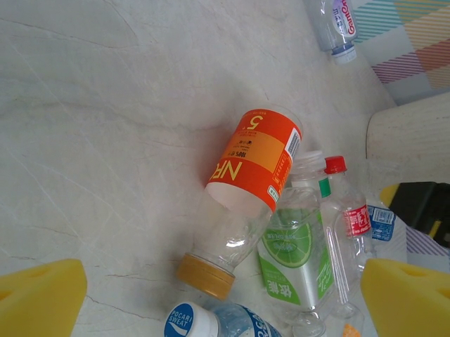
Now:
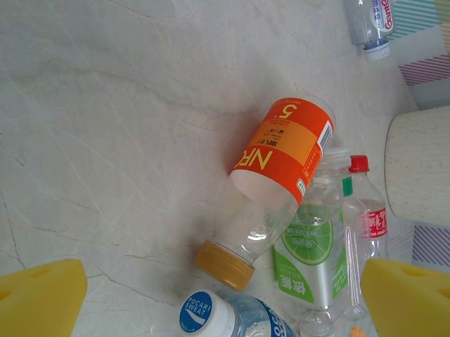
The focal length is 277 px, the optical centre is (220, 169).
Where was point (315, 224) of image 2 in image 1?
[293, 227]
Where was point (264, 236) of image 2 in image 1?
[241, 244]
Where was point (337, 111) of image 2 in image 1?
[311, 115]
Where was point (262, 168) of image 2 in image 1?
[233, 179]
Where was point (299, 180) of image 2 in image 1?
[270, 186]
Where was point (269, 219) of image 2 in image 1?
[246, 227]
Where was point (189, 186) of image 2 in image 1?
[166, 202]
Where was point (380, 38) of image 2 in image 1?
[345, 43]
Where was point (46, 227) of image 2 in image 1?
[24, 255]
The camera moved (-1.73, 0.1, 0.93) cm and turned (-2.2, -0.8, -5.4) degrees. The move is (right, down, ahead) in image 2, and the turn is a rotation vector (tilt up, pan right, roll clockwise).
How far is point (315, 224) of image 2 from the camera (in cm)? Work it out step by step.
Same point in image 1: (293, 227)
Lens distortion: small
With the camera's turn undone = (293, 227) rotated by (2.2, 0.8, 5.4) degrees = (291, 223)
Parallax in x = 291 - 315 = -24 px
Pixels from centre = 291 - 220 = 71 px
Depth = (focal length × move right - pixels from centre × move ahead) / parallax = (277 × (-1.73) - 71 × 0.93) / (-24) = (-479.21 - 66.03) / (-24) = -545.24 / (-24) = 22.7 cm
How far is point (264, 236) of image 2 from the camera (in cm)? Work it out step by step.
Same point in image 1: (241, 244)
Lens distortion: small
With the camera's turn undone = (241, 244) rotated by (2.2, 0.8, 5.4) degrees = (238, 235)
Parallax in x = 238 - 264 = -26 px
Pixels from centre = 238 - 220 = 18 px
Depth = (focal length × move right - pixels from centre × move ahead) / parallax = (277 × (-1.73) - 18 × 0.93) / (-26) = (-479.21 - 16.74) / (-26) = -495.95 / (-26) = 19.1 cm
